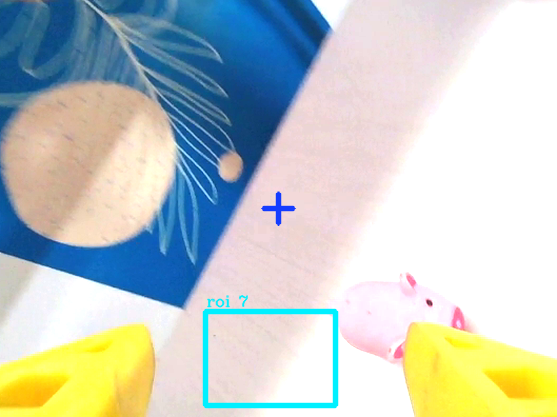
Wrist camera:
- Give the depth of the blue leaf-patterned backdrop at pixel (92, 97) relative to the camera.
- Seen from the camera, the blue leaf-patterned backdrop at pixel (92, 97) lies at a depth of 38.5cm.
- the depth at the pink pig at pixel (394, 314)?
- The scene depth at the pink pig at pixel (394, 314) is 15.4cm.
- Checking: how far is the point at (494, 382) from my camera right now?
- Relative to the camera, the point at (494, 382) sits at a depth of 7.1cm.
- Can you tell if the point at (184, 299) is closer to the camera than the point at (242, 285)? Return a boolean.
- False
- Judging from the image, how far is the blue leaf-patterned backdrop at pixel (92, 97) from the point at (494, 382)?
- The distance of the blue leaf-patterned backdrop at pixel (92, 97) from the point at (494, 382) is about 40.3cm.
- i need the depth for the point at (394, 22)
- Along the camera's viewing axis, the point at (394, 22) is 25.0cm out.
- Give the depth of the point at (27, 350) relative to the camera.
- From where the picture was taken, the point at (27, 350) is about 43.2cm away.
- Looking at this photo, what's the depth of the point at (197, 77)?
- From the viewpoint of this photo, the point at (197, 77) is 44.4cm away.
